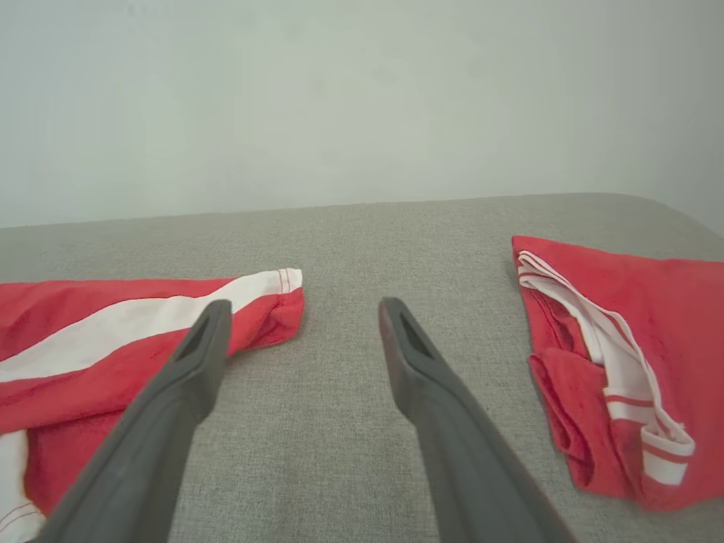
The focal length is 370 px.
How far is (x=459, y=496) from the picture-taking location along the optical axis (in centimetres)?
6.0

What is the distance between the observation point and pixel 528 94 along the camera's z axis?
558 millimetres

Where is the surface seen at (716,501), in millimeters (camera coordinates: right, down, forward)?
(163, 105, 171)

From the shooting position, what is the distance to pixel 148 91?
542 millimetres

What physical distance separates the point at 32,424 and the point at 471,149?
1.984 feet

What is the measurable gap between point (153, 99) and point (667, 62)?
722mm

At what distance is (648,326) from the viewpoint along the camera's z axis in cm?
22.8

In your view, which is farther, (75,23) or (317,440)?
(75,23)

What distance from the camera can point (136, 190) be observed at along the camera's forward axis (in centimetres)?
61.5

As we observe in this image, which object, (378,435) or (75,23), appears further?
(75,23)

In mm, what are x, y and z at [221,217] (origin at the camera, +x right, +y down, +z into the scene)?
(-173, -67, 443)

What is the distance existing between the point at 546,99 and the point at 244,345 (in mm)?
549

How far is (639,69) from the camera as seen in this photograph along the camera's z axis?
54.4cm

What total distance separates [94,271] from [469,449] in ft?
1.28

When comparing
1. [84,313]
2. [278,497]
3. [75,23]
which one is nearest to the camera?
[278,497]

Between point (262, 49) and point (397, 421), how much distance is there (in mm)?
530

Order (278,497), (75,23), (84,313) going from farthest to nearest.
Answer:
(75,23) > (84,313) > (278,497)

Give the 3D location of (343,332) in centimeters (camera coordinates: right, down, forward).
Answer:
(-1.4, 4.3, 25.8)

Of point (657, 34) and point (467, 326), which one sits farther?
point (657, 34)

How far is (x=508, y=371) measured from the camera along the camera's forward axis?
23.1 centimetres

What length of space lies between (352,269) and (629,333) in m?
0.19

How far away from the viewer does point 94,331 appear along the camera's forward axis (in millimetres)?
223

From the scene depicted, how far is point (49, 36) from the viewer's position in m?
0.50
